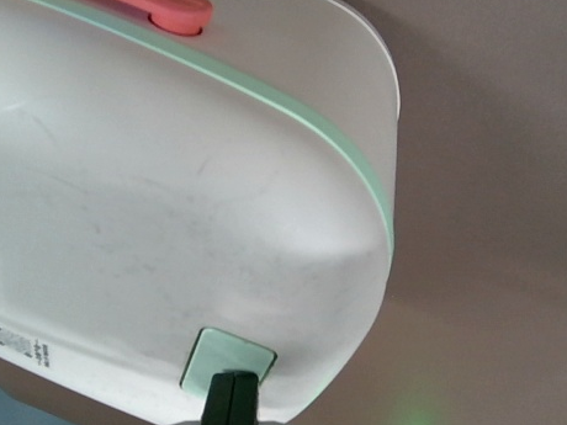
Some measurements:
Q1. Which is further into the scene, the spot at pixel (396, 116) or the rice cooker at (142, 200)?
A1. The spot at pixel (396, 116).

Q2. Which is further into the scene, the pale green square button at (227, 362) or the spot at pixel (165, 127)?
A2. The pale green square button at (227, 362).

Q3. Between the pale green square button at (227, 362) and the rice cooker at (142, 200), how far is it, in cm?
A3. 6.3 cm.

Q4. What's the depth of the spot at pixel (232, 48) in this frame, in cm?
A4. 14.4 cm.

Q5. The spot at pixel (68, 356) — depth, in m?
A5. 0.176 m.

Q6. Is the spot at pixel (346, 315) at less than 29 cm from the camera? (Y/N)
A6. Y.

